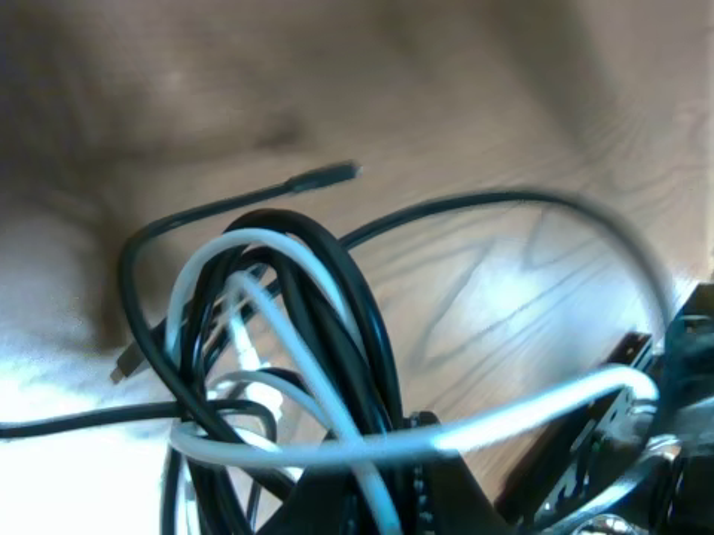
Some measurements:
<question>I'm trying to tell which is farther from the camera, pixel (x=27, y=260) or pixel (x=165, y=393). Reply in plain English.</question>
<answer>Comparing how far pixel (x=27, y=260) and pixel (x=165, y=393) are from the camera, the farther is pixel (x=165, y=393).</answer>
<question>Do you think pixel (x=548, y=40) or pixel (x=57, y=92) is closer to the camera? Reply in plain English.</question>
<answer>Of the two, pixel (x=548, y=40) and pixel (x=57, y=92), the one nearest the camera is pixel (x=57, y=92).</answer>
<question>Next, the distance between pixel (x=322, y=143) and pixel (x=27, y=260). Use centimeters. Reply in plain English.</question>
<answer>The distance of pixel (x=322, y=143) from pixel (x=27, y=260) is about 12.7 cm.</answer>
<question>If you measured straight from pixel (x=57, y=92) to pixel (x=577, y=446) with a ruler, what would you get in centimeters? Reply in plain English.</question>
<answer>Going straight from pixel (x=57, y=92) to pixel (x=577, y=446) covers 43.3 cm.</answer>
